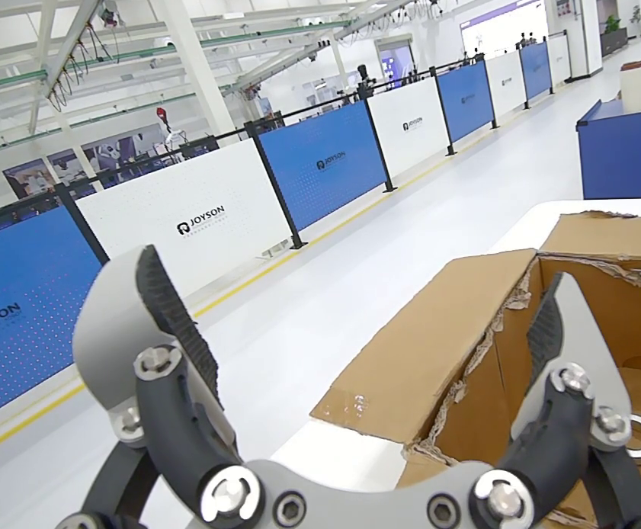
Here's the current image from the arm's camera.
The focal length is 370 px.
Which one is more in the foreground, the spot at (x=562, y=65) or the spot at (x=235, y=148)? the spot at (x=235, y=148)
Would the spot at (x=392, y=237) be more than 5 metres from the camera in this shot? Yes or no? no
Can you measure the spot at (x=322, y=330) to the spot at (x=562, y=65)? 9.20 metres
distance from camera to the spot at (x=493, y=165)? 3.67 metres
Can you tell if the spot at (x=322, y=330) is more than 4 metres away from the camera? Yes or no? no
